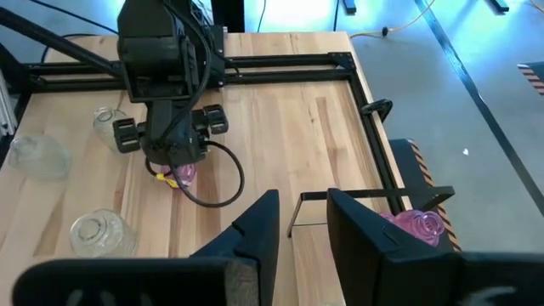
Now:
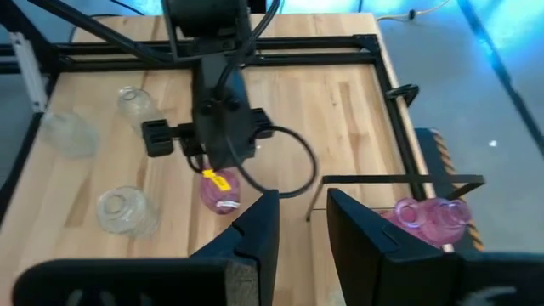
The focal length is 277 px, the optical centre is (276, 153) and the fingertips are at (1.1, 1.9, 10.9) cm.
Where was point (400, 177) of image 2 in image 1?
[377, 191]
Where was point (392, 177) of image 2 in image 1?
[369, 191]
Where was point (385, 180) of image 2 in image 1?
[362, 195]
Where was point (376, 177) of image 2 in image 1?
[353, 192]
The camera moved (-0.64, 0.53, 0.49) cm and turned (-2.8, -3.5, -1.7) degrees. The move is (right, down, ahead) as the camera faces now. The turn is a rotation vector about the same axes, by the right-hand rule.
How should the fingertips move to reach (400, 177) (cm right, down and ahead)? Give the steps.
In image 1: (377, 191)
Lens distortion: small
With the camera's turn undone = (377, 191) rotated by (2.8, 3.5, 1.7) degrees = (395, 181)
Disparity in x = 395 − 400 = -5 px, too small to triangulate
Estimated depth ≈ 33.4 cm
Right of the camera = (x − centre x) × depth ÷ focal length = (400 − 276) × 33.4 ÷ 277 = 15.0 cm
Down from the camera = (y − centre y) × depth ÷ focal length = (177 − 153) × 33.4 ÷ 277 = 2.9 cm
From the fingertips = (right, down, depth) − fingertips = (15.0, 2.9, 33.4) − (1.1, 1.9, 10.9) = (13.9, 1.0, 22.5) cm
If I closed now, would that point be between the fingertips? no
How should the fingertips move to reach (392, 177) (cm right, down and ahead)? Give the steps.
In image 1: (369, 191)
Lens distortion: small
With the camera's turn undone = (369, 191) rotated by (2.8, 3.5, 1.7) degrees = (387, 181)
Disparity in x = 387 − 392 = -5 px, too small to triangulate
Estimated depth ≈ 33.4 cm
Right of the camera = (x − centre x) × depth ÷ focal length = (392 − 276) × 33.4 ÷ 277 = 14.0 cm
Down from the camera = (y − centre y) × depth ÷ focal length = (177 − 153) × 33.4 ÷ 277 = 2.9 cm
From the fingertips = (right, down, depth) − fingertips = (14.0, 2.9, 33.4) − (1.1, 1.9, 10.9) = (12.9, 1.0, 22.5) cm
If I closed now, would that point be between the fingertips? no
